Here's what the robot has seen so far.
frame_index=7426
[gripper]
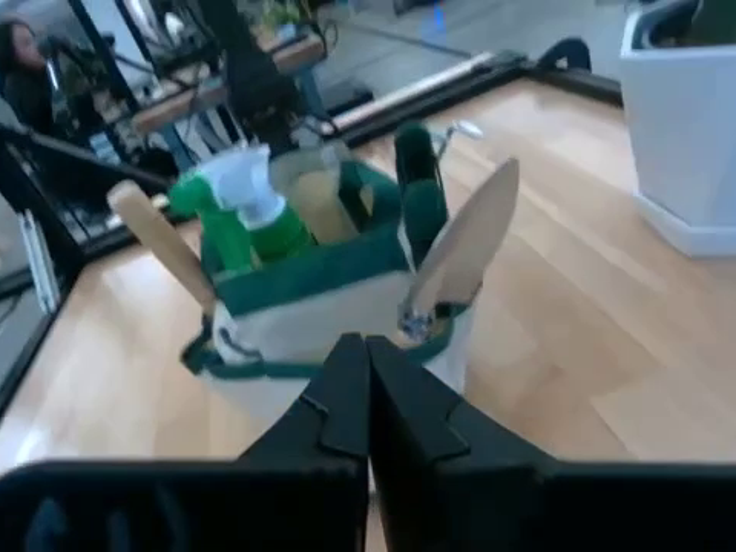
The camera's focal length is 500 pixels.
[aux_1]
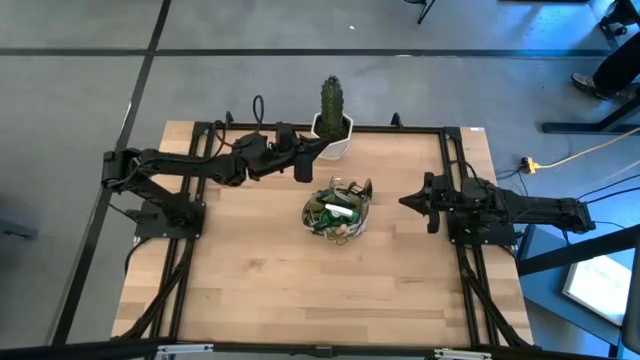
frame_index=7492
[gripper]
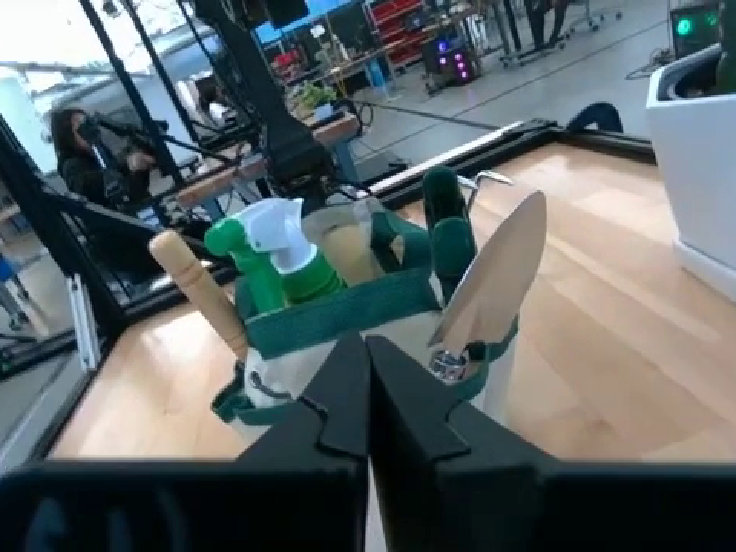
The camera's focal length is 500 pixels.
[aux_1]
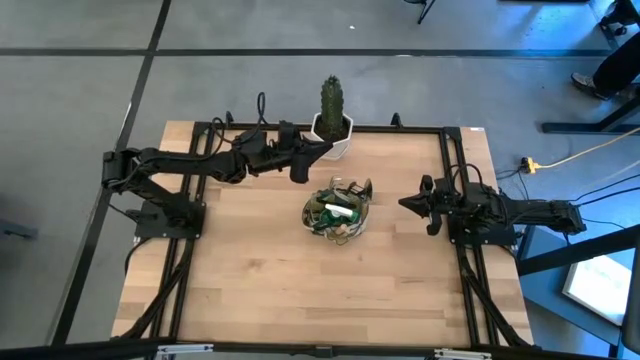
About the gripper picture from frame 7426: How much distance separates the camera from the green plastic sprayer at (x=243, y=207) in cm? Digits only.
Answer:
23.0
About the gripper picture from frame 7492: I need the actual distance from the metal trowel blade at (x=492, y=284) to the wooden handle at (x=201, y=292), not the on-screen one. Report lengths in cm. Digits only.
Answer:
14.9
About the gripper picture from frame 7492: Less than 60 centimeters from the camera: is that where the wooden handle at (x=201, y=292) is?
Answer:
Yes.
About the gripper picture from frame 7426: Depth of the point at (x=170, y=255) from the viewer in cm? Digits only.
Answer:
25.2
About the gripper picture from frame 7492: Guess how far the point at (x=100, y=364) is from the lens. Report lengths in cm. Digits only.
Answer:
65.9
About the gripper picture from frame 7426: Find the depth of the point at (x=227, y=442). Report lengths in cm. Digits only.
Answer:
34.3
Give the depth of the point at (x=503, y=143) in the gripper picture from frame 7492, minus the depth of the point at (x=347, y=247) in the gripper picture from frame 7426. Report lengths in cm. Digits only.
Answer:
56.7
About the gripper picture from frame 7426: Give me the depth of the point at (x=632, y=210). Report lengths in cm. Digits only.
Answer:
41.0
